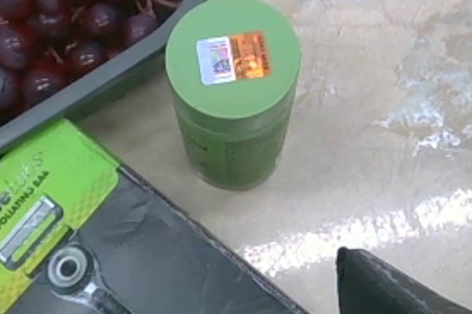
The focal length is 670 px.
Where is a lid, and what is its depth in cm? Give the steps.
Location: (231, 52)
Edges: (166, 67), (298, 67)
Apparent size = 298 - 166 = 132 px
Physical size ≈ 4.7 cm
Depth = focal length * physical size / apparent size = 670 * 4.7 / 132 = 23.9 cm
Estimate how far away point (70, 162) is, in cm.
29.2
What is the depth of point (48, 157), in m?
0.294
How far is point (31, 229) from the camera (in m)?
0.285
